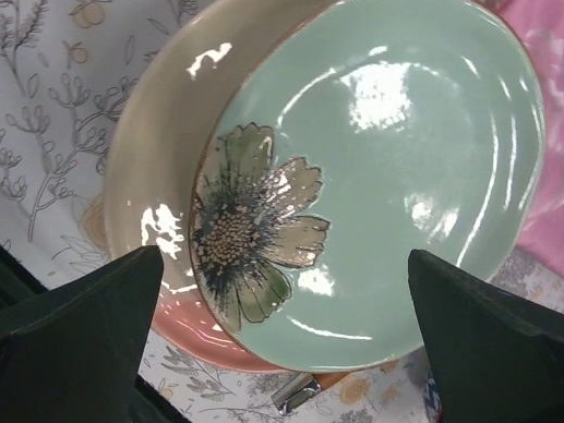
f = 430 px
Does the gap between the lens and the spot at (167, 242) exceed 0.1 m? (yes/no)
yes
Does the gap between the lens and the spot at (31, 169) exceed 0.52 m? (yes/no)
no
Does the gap between the lens and the spot at (541, 248) exceed 0.2 m? (yes/no)
yes
